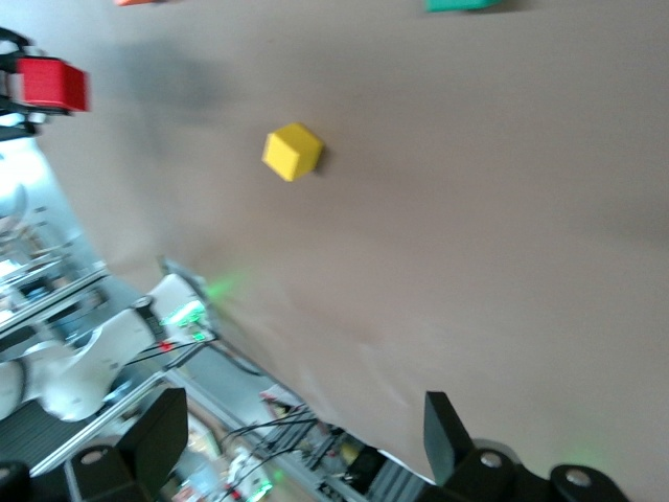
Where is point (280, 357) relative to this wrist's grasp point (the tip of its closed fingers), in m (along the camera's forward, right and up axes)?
(0.763, -0.118, -0.180)

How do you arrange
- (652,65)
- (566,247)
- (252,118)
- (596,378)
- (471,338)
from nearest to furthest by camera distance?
(652,65)
(566,247)
(596,378)
(471,338)
(252,118)

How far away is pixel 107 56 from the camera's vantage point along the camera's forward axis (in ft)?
2.427

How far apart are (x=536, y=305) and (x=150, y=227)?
0.898m

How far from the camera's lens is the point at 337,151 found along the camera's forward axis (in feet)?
1.704

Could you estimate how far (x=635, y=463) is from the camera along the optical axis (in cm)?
48.2

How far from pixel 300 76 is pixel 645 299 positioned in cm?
44.2

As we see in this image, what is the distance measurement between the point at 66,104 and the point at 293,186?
0.295 m

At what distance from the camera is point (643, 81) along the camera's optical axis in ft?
0.995

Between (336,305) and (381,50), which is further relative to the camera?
(336,305)

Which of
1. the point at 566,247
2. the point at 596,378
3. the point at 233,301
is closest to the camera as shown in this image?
the point at 566,247

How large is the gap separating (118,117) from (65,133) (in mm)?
346

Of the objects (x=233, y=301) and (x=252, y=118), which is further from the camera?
(x=233, y=301)

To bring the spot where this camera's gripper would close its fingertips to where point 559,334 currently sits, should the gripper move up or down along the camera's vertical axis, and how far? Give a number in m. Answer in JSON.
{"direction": "down", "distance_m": 0.033}

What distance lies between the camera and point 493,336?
1.694 feet

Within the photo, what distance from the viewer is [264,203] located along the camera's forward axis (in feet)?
2.186

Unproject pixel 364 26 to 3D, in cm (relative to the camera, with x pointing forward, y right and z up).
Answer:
(41.4, 2.8, 23.3)

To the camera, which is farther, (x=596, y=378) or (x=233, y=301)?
(x=233, y=301)

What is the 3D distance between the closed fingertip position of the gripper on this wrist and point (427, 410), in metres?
0.048

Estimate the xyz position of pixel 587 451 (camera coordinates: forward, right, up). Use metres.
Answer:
(0.517, 0.324, -0.256)

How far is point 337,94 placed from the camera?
47.6 cm

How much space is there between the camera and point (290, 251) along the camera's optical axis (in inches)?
27.26

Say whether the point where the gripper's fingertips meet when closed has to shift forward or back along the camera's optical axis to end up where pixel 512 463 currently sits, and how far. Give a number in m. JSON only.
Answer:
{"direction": "back", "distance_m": 0.059}

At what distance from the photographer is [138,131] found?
2.634ft

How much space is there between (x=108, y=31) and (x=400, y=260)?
2.109 feet

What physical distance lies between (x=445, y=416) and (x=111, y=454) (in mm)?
97

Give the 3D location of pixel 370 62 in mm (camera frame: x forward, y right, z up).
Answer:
(430, 36, 203)
